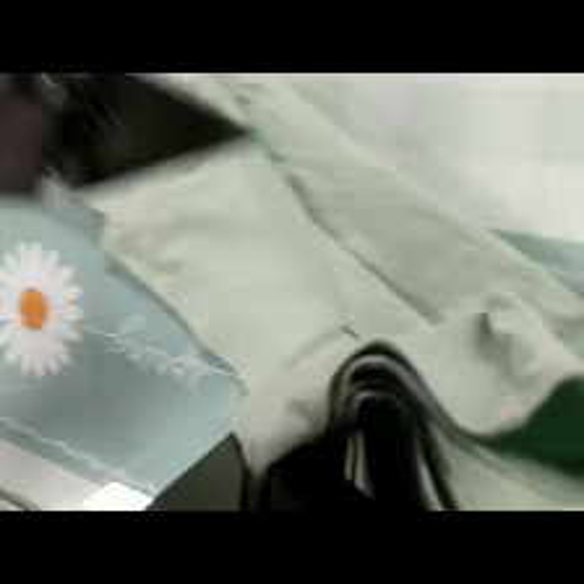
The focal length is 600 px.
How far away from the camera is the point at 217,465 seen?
15.7 centimetres

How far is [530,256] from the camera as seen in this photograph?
34.6cm

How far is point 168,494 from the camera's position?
13.9 centimetres

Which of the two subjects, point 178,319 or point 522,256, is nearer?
point 522,256

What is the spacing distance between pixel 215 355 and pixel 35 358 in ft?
0.664

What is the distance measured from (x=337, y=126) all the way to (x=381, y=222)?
76 millimetres

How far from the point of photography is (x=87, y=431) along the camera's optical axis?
53.4 centimetres

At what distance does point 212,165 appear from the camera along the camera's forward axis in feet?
1.350

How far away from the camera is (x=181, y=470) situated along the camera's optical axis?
48.4 cm

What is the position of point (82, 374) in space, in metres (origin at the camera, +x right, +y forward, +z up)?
(-0.153, 0.533, -0.044)

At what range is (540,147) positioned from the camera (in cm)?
34.7

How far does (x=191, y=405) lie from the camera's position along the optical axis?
475mm

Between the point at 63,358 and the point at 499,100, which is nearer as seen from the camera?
the point at 499,100

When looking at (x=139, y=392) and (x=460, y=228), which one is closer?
(x=460, y=228)

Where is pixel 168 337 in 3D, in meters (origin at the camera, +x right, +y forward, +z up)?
(-0.069, 0.483, -0.011)

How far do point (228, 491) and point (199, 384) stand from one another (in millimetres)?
331

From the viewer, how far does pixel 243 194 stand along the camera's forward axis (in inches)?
16.00

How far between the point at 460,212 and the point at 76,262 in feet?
1.068

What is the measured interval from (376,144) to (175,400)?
0.811 feet

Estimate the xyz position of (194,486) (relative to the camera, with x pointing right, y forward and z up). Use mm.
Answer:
(-14, 144, -39)

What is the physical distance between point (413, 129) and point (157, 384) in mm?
274
